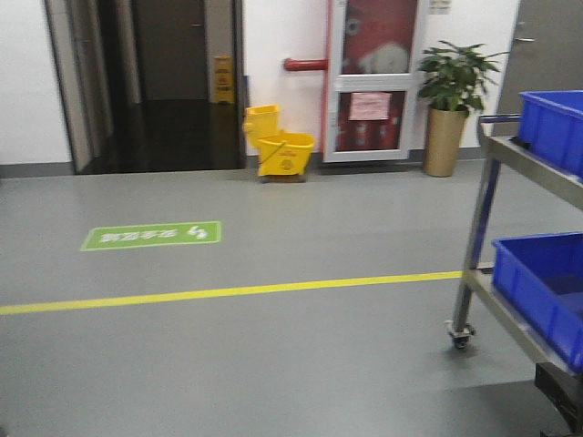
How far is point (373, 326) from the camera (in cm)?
196.8
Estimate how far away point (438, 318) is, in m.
2.053
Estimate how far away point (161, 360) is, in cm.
179.6
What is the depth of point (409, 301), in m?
2.136
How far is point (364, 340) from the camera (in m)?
1.886
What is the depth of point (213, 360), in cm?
177.8
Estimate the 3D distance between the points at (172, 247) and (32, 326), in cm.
82.4
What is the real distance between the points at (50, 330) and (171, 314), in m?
0.501
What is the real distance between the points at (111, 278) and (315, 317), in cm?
111.5
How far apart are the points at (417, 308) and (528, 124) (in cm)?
100.3
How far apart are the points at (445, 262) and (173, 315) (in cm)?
140.2
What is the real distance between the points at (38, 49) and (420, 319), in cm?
308.5
